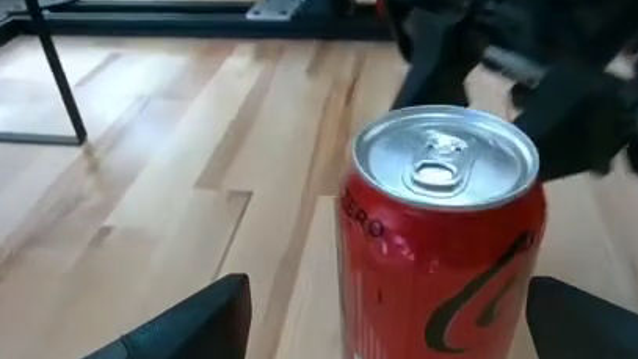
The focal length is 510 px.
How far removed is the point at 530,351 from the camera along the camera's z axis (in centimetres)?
22.9

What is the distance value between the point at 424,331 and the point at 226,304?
81mm

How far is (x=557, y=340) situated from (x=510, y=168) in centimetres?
5.9

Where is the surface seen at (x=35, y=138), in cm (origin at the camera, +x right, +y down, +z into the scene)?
(-22.6, -3.2, 41.6)

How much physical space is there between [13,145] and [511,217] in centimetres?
40.9

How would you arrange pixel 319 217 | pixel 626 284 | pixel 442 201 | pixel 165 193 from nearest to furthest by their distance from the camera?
pixel 442 201
pixel 626 284
pixel 319 217
pixel 165 193

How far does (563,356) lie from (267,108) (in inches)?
14.90

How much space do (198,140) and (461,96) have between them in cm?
21.5

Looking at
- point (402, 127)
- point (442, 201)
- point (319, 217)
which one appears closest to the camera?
point (442, 201)

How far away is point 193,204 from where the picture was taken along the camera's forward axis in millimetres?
338

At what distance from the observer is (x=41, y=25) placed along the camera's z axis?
14.16 inches

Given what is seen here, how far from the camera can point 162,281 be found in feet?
0.924

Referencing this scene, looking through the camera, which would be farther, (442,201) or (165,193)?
(165,193)

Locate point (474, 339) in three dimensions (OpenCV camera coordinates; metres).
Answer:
(0.049, 0.050, 0.155)

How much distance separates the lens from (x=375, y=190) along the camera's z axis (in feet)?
0.445

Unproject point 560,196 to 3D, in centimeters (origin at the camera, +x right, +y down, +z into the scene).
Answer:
(15.7, 1.1, 32.2)

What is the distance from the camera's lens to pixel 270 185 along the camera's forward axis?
0.351m

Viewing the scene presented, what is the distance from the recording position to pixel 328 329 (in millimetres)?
247

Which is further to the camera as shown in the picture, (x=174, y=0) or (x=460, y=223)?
(x=174, y=0)

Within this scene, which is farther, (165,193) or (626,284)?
(165,193)

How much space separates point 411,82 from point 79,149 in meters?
0.277

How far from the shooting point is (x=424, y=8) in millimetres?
267

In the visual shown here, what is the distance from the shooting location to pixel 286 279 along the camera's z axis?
0.277 m
